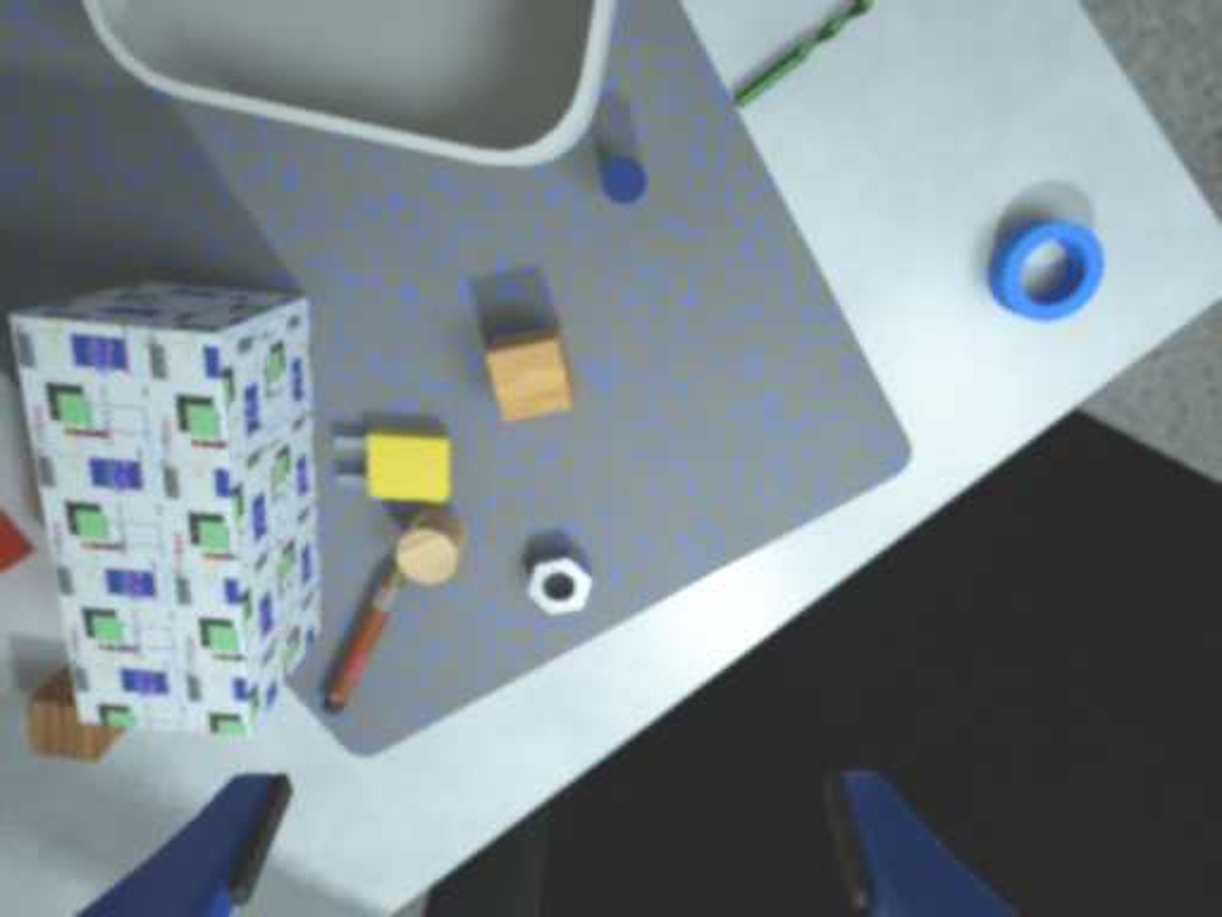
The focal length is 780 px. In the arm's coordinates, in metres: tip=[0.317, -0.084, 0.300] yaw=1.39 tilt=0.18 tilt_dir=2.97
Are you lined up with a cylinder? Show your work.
Cylinder: pixel (624, 180)
Spot straight below the gripper: (602, 341)
Offset right in the picture ≈ 0.013 m
Offset up in the picture ≈ 0.081 m
Picture right, in the arm's axes = (cos(yaw), sin(yaw)) = (cos(1.39), sin(1.39)) = (0.180, 0.984)
Picture up, in the arm's axes = (-sin(yaw), cos(yaw)) = (-0.984, 0.180)
Move = offset right × picture right + offset up × picture up = 0.013 × (0.180, 0.984) + 0.081 × (-0.984, 0.180) = (-0.077, 0.027) m
Goal = tip + move = (0.317, -0.084) + (-0.077, 0.027) = (0.240, -0.057) m
Distance to move = √((-0.077)² + 0.027²) = 0.082 m
Lined up (within 0.02 m)? 0.082 ≥ 0.02, so no
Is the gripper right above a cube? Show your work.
Cube: pixel (531, 373)
Spot straight below the gripper: (602, 341)
Offset right in the picture ≈ -0.034 m
Offset up in the picture ≈ -0.008 m
Picture right, in the arm's axes = (cos(yaw), sin(yaw)) = (cos(1.39), sin(1.39)) = (0.180, 0.984)
Picture up, in the arm's axes = (-sin(yaw), cos(yaw)) = (-0.984, 0.180)
Move = offset right × picture right + offset up × picture up = -0.034 × (0.180, 0.984) + (-0.008) × (-0.984, 0.180) = (0.002, -0.035) m
Goal = tip + move = (0.317, -0.084) + (0.002, -0.035) = (0.319, -0.119) m
Distance to move = √(0.002² + (-0.035)²) = 0.035 m
Lined up (within 0.02 m)? 0.035 ≥ 0.02, so no
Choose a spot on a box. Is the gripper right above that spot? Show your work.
Box: pixel (177, 497)
Spot straight below the gripper: (602, 341)
Offset right in the picture ≈ -0.183 m
Offset up in the picture ≈ -0.048 m
Picture right, in the arm's axes = (cos(yaw), sin(yaw)) = (cos(1.39), sin(1.39)) = (0.180, 0.984)
Picture up, in the arm's axes = (-sin(yaw), cos(yaw)) = (-0.984, 0.180)
Move = offset right × picture right + offset up × picture up = -0.183 × (0.180, 0.984) + (-0.048) × (-0.984, 0.180) = (0.014, -0.189) m
Goal = tip + move = (0.317, -0.084) + (0.014, -0.189) = (0.331, -0.273) m
Distance to move = √(0.014² + (-0.189)²) = 0.190 m
Lined up (within 0.02 m)? 0.190 ≥ 0.02, so no
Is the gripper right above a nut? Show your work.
Nut: pixel (559, 595)
Spot straight below the gripper: (602, 341)
Offset right in the picture ≈ -0.026 m
Offset up in the picture ≈ -0.148 m
Picture right, in the arm's axes = (cos(yaw), sin(yaw)) = (cos(1.39), sin(1.39)) = (0.180, 0.984)
Picture up, in the arm's axes = (-sin(yaw), cos(yaw)) = (-0.984, 0.180)
Move = offset right × picture right + offset up × picture up = -0.026 × (0.180, 0.984) + (-0.148) × (-0.984, 0.180) = (0.141, -0.052) m
Goal = tip + move = (0.317, -0.084) + (0.141, -0.052) = (0.458, -0.136) m
Distance to move = √(0.141² + (-0.052)²) = 0.150 m
Lined up (within 0.02 m)? 0.150 ≥ 0.02, so no
